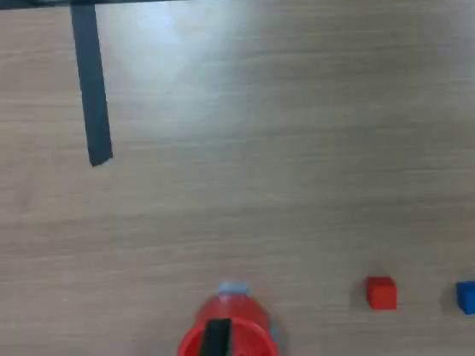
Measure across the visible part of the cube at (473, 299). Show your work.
True size ≈ 3.4 cm
Opposite edges: (472, 280), (474, 314)
Size in pixels = √((474 - 472)² + (314 - 280)²) = 34 px
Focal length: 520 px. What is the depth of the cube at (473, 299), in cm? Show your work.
Depth = focal length × true size / size in pixels = 520 × 3.4 / 34 = 52.0 cm
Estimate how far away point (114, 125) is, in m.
0.524
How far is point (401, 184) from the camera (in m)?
0.543
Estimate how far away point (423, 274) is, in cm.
55.8
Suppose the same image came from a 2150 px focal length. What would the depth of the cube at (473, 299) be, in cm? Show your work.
Depth = focal length × true size / size in pixels = 2150 × 3.4 / 34 = 215.0 cm
